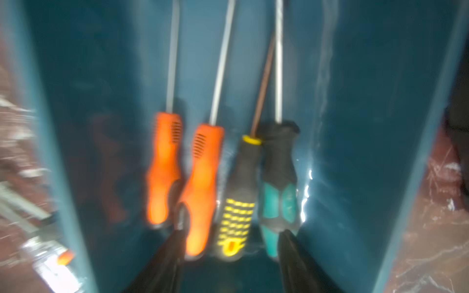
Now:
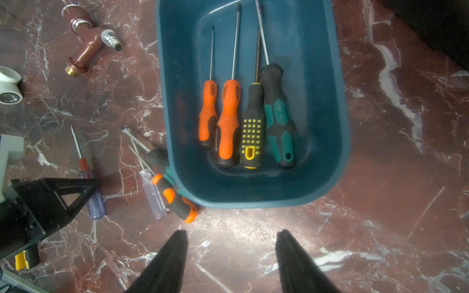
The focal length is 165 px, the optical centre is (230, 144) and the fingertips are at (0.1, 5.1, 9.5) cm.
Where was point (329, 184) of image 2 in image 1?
out of view
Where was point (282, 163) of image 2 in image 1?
[277, 259]
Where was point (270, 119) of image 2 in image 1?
[271, 208]
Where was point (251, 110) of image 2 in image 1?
[242, 189]
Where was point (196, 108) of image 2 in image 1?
[138, 153]
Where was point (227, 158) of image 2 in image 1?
[196, 253]
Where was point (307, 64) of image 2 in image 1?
[328, 121]
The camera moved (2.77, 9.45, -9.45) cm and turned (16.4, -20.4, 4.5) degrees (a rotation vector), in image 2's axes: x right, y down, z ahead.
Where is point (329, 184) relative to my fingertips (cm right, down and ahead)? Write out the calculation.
Same point in image 1: out of view, so can't triangulate
Estimated depth ≈ 13.0 cm
Right of the camera ≈ 7.8 cm
Down from the camera ≈ 3.0 cm
Offset = (right, down, depth) − fingertips = (7.8, 3.0, 13.0) − (0.1, 5.1, 9.5) = (7.7, -2.1, 3.5) cm
Between the fingers? no
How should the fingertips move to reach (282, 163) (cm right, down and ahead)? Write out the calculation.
Same point in image 1: (277, 259)
Lens distortion: small
Without the rotation = (277, 259) rotated by (-16.4, 20.4, -4.5) degrees = (405, 389)
Disparity in y = 389 − 163 = 226 px
Pixels from centre = 389 − 144 = 245 px
Depth = (focal length × move down − pixels from centre × move ahead) ÷ disparity = (165 × 9.45 − 245 × (-9.45)) ÷ 226 = (1559.25 − (-2315.25)) ÷ 226 = 3874.5 ÷ 226 = 17.1 cm
Right of the camera ≈ 5.4 cm
Down from the camera ≈ 1.8 cm
Offset = (right, down, depth) − fingertips = (5.4, 1.8, 17.1) − (0.1, 5.1, 9.5) = (5.3, -3.3, 7.6) cm
Between the fingers? no
